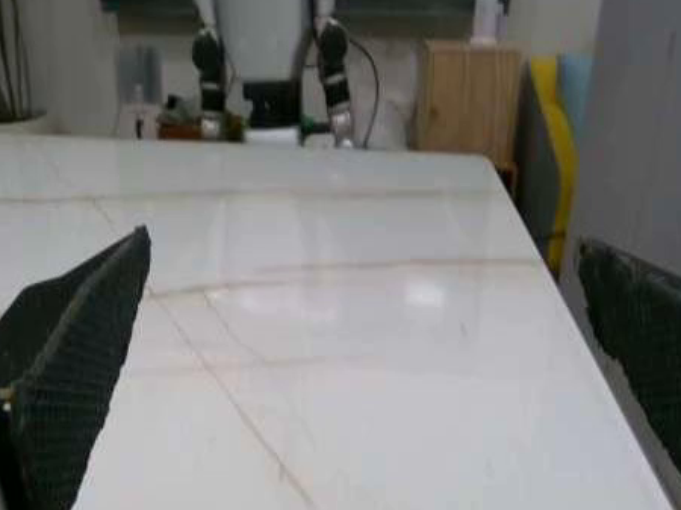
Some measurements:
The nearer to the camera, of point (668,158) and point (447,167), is point (447,167).
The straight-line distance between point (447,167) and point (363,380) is 52.4 cm.
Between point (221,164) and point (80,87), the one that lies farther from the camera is point (80,87).
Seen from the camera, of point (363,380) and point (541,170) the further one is point (541,170).
